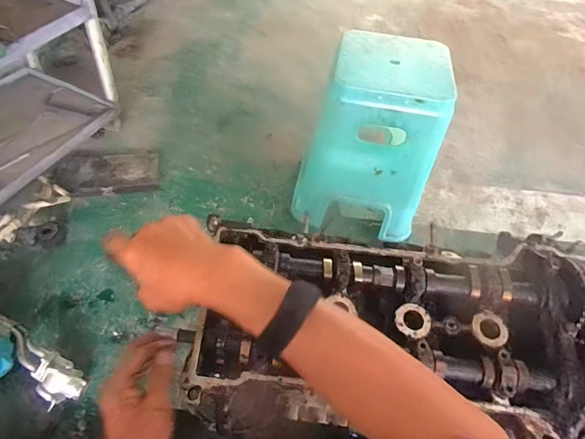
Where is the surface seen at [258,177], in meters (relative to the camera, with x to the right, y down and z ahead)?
(-0.119, -0.147, 1.336)

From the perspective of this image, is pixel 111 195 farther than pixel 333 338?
Yes

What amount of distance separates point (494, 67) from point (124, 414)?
2.168 meters

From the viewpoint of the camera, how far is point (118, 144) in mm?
1333

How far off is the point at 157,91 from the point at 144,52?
1.108 ft

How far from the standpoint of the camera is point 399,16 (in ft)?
7.082

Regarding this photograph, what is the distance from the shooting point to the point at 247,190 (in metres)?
1.282

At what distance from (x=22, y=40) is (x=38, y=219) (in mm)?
452

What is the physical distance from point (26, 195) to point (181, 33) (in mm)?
1110

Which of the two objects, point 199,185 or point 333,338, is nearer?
point 333,338

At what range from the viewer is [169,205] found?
46.44 inches

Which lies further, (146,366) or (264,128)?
(264,128)

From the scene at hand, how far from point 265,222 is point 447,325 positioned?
0.795 meters

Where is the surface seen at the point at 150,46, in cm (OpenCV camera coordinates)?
(-65.3, -79.6, 173.3)

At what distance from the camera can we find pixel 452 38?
82.15 inches

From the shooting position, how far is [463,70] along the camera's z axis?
78.76 inches

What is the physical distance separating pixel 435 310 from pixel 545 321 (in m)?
0.116

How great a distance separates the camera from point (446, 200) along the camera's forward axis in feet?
4.451

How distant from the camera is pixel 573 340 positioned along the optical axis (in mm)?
447

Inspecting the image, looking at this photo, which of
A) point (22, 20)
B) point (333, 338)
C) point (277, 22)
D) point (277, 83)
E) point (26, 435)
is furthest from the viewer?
point (277, 22)

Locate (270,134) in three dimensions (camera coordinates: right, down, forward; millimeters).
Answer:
(-88, -328, 1501)

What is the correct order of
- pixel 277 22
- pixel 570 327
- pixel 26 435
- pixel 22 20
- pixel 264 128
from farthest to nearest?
pixel 277 22, pixel 264 128, pixel 22 20, pixel 26 435, pixel 570 327

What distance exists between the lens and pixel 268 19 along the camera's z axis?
2.041m
